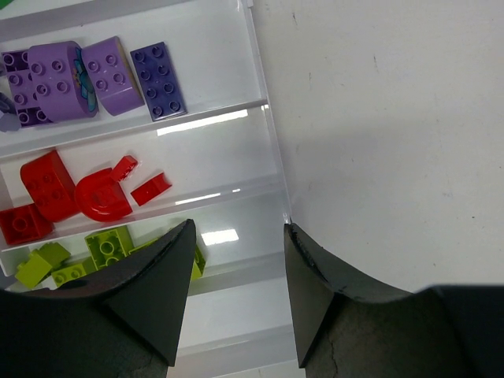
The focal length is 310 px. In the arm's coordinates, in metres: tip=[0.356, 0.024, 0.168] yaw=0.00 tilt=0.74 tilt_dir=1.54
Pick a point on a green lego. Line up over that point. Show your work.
Green lego: at (46, 259)
Going straight down, the gripper lands at: (242, 187)
Gap right in the picture ≈ -0.182 m
Gap up in the picture ≈ -0.066 m
Picture right, in the arm's axes = (cos(yaw), sin(yaw)) = (cos(0.00), sin(0.00)) = (1.000, 0.000)
Picture up, in the arm's axes = (-sin(yaw), cos(yaw)) = (0.000, 1.000)
Move = gap right · picture right + gap up · picture up = -0.182 · (1.000, 0.000) + (-0.066) · (0.000, 1.000) = (-0.182, -0.066) m
Goal = tip + move = (0.356, 0.024) + (-0.182, -0.066) = (0.174, -0.042) m
Length of the move = √((-0.182)² + (-0.066)²) = 0.194 m
Lined up already (within 0.02 m)? 0.194 ≥ 0.02, so no
